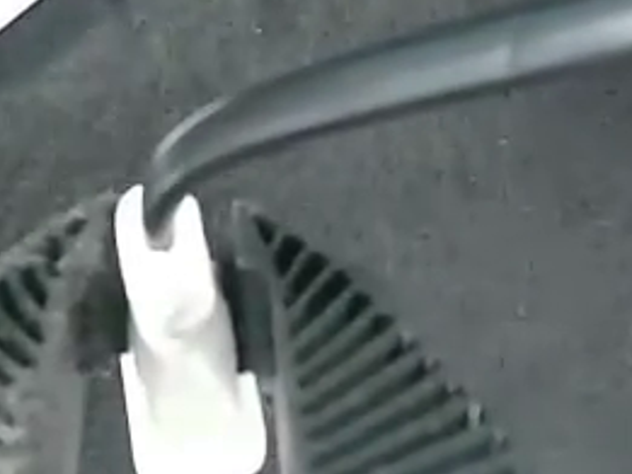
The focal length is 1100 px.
point (320, 97) depth estimate - 8.4 cm
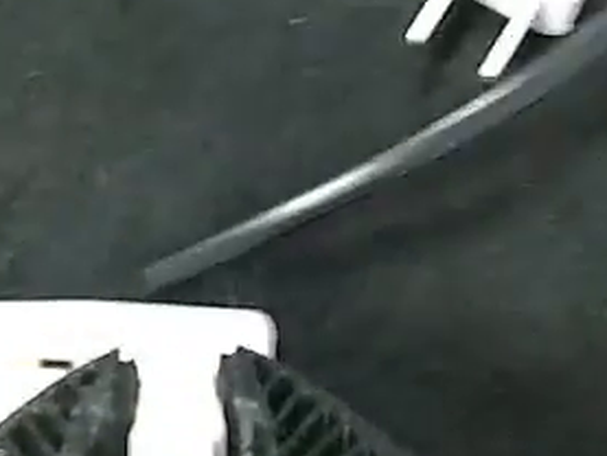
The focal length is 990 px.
the white outlet socket at (40, 362) depth estimate - 15.0 cm
